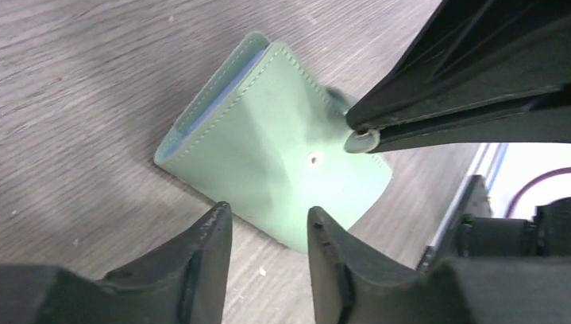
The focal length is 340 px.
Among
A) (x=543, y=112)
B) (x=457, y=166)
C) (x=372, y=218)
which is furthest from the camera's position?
(x=457, y=166)

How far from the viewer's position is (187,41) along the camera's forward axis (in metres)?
0.17

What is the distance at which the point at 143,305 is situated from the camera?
0.05 m

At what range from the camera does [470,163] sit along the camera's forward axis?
17.77 inches

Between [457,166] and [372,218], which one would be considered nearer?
[372,218]

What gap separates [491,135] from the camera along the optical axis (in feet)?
0.39

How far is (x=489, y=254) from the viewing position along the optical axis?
1.156 feet

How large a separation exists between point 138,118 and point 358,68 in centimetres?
18.8

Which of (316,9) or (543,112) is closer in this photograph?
(543,112)

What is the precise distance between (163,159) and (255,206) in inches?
1.93

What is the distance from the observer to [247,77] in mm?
137

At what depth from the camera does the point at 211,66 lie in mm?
181

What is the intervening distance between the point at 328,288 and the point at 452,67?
3.42 inches

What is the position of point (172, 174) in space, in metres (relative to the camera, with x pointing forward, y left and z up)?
(0.160, 0.053, -0.006)

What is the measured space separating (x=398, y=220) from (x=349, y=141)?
0.591 feet

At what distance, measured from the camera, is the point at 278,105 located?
145 millimetres

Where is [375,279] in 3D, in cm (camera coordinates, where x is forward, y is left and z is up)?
(6.7, -1.7, -2.3)

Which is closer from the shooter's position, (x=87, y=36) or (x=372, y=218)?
(x=87, y=36)

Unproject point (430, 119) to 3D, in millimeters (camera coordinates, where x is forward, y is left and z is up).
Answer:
(130, -54, 16)

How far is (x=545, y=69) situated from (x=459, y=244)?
0.32 meters

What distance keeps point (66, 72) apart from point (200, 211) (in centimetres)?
8.3

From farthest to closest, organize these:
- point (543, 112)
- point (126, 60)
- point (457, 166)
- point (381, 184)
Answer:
point (457, 166), point (381, 184), point (126, 60), point (543, 112)

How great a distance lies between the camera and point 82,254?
0.13 meters
